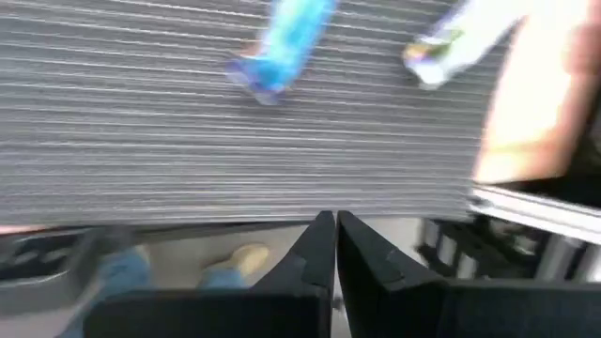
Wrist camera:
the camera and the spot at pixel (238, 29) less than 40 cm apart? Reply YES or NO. YES
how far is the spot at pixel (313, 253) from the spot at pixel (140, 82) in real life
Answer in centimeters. about 18.6 cm
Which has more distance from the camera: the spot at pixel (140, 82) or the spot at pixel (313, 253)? the spot at pixel (140, 82)
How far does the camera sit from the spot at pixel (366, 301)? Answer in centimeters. about 6.7 cm
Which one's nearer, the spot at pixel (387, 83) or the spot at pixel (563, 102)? the spot at pixel (387, 83)
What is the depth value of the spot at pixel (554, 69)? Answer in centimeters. about 24.8 cm
